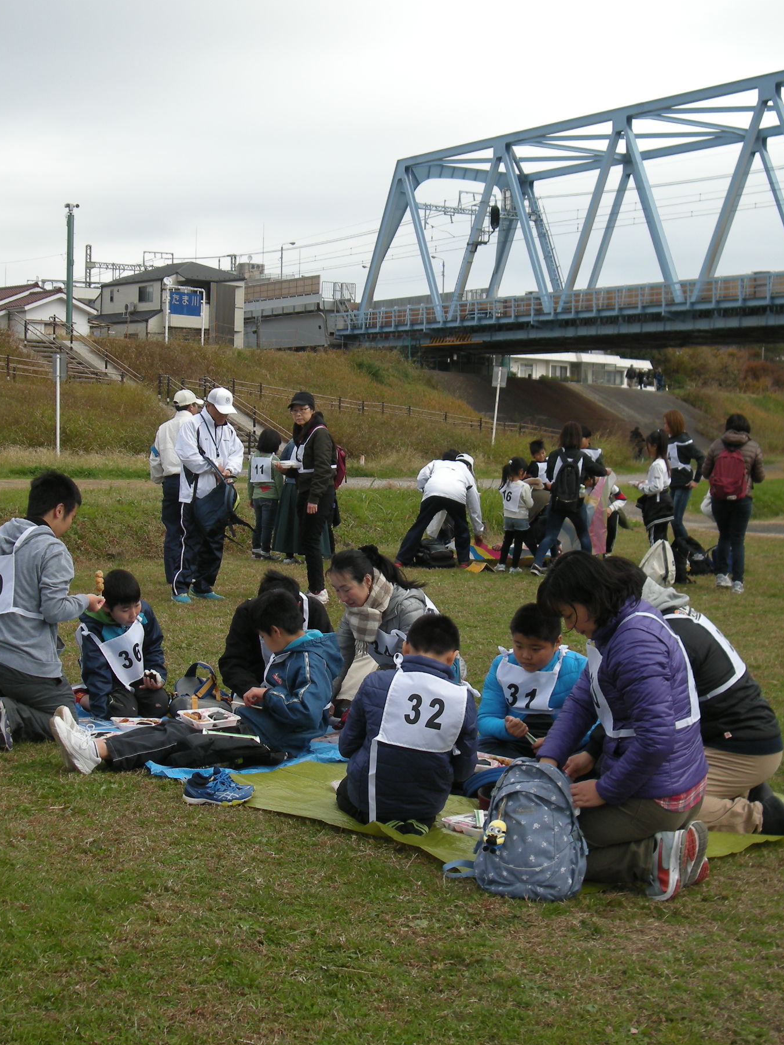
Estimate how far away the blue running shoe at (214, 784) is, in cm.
505.1
